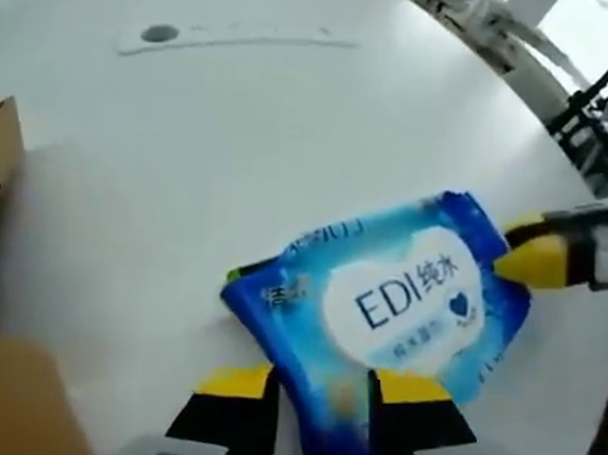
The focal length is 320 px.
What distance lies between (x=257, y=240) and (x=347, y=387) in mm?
101

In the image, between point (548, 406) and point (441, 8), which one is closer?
point (548, 406)

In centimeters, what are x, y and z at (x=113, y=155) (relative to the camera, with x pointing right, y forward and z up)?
(-13.0, 18.5, 4.7)

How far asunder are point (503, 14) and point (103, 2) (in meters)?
4.910

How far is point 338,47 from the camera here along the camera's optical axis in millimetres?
354

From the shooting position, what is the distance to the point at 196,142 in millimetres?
211

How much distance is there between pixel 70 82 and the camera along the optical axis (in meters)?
0.202

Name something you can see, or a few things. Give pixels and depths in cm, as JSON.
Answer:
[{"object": "blue wipes pack", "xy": [385, 314], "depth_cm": 14.5}, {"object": "white table", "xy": [246, 112], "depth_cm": 24.1}]

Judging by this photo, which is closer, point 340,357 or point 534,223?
point 340,357

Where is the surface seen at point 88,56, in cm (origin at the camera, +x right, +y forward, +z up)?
(-21.3, 22.2, 16.2)

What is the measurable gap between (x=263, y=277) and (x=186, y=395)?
7.3 centimetres

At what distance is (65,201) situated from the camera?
0.158 metres

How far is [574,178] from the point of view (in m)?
0.455

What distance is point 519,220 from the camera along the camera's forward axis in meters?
0.198

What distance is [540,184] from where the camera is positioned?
365 mm

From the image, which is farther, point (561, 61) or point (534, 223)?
point (561, 61)

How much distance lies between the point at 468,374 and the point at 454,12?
4829 millimetres

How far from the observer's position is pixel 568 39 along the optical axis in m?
2.616
